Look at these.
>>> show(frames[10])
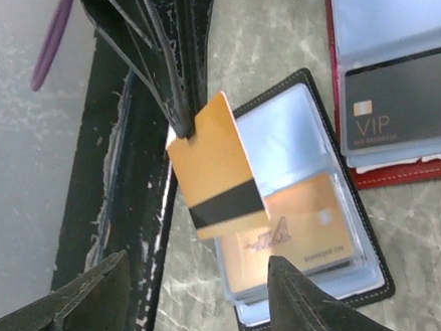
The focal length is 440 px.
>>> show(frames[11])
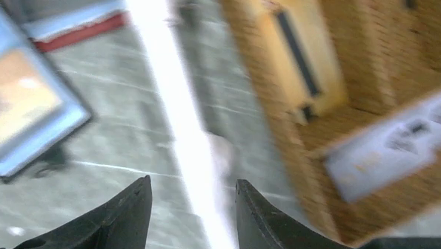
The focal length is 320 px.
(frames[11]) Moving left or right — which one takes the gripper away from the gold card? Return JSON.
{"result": "right"}

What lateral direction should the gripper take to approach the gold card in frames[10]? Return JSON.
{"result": "right"}

